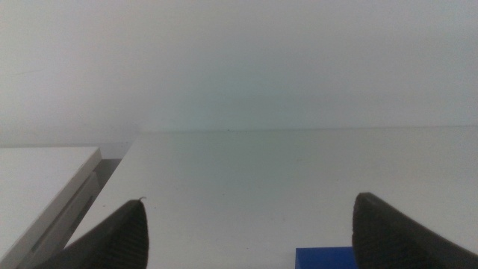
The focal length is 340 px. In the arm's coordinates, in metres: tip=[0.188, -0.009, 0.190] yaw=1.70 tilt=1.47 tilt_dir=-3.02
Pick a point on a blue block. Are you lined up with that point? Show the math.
Blue block: at (314, 258)
Where the gripper would land, going straight down: below the image
Error right in the image ≈ 0.064 m
Error up in the image ≈ 0.126 m
Image right, in the arm's axes = (cos(yaw), sin(yaw)) = (cos(1.70), sin(1.70)) = (-0.129, 0.992)
Image up, in the arm's axes = (-sin(yaw), cos(yaw)) = (-0.992, -0.129)
Move = error right × image right + error up × image up = 0.064 × (-0.129, 0.992) + 0.126 × (-0.992, -0.129) = (-0.133, 0.047) m
Goal = tip + move = (0.188, -0.009) + (-0.133, 0.047) = (0.055, 0.038) m
Distance to move = √((-0.133)² + 0.047²) = 0.141 m
Lined up (within 0.02 m)? 0.141 ≥ 0.02, so no
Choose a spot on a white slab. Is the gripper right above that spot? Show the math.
White slab: at (251, 193)
Where the gripper would land, going straight down: below the image
Error right in the image ≈ 0.017 m
Error up in the image ≈ 0.292 m
Image right, in the arm's axes = (cos(yaw), sin(yaw)) = (cos(1.70), sin(1.70)) = (-0.129, 0.992)
Image up, in the arm's axes = (-sin(yaw), cos(yaw)) = (-0.992, -0.129)
Move = error right × image right + error up × image up = 0.017 × (-0.129, 0.992) + 0.292 × (-0.992, -0.129) = (-0.292, -0.021) m
Goal = tip + move = (0.188, -0.009) + (-0.292, -0.021) = (-0.104, -0.030) m
Distance to move = √((-0.292)² + (-0.021)²) = 0.293 m
Lined up (within 0.02 m)? 0.293 ≥ 0.02, so no
